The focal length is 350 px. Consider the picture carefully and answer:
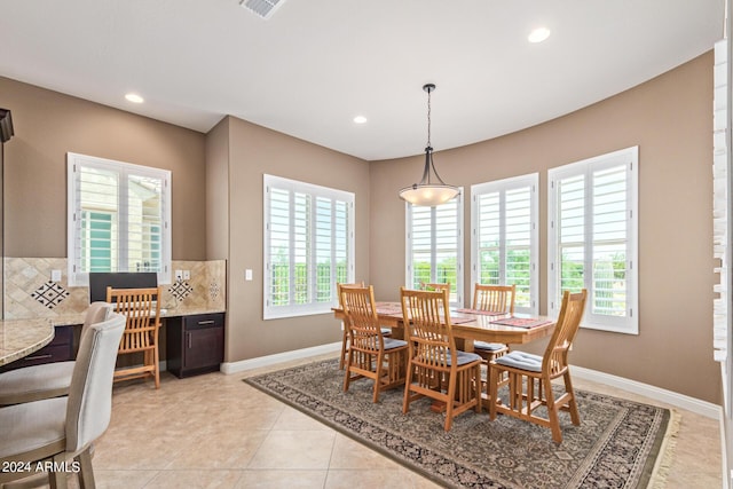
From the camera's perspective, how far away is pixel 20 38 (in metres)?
2.78

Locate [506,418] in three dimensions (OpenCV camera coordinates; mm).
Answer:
(1135, 1408, 2869)

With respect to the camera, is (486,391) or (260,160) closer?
(486,391)

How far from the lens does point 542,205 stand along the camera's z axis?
4395 mm

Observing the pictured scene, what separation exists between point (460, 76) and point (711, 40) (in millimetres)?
1904

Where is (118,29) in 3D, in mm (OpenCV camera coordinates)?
(-1873, -1627, 2680)

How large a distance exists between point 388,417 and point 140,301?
2.64 m

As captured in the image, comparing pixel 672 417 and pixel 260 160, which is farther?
pixel 260 160

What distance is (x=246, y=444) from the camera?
2520 mm

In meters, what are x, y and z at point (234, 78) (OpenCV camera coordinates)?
(-1.27, -1.59, 3.40)

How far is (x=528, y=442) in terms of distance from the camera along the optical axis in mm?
2475

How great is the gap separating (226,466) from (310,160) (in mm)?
3983

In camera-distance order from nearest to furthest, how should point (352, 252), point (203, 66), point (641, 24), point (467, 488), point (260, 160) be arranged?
point (467, 488) < point (641, 24) < point (203, 66) < point (260, 160) < point (352, 252)

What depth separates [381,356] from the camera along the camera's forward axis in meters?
3.28

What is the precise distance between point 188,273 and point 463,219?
12.6 feet

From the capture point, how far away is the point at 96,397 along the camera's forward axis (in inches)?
60.7

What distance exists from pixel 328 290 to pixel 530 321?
305 centimetres

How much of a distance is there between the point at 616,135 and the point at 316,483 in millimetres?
4179

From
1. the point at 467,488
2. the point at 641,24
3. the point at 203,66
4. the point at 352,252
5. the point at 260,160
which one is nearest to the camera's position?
the point at 467,488

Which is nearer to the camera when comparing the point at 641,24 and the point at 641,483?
the point at 641,483

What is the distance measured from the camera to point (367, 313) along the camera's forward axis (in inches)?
130

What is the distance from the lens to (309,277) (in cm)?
510

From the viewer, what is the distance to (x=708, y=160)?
2986 mm
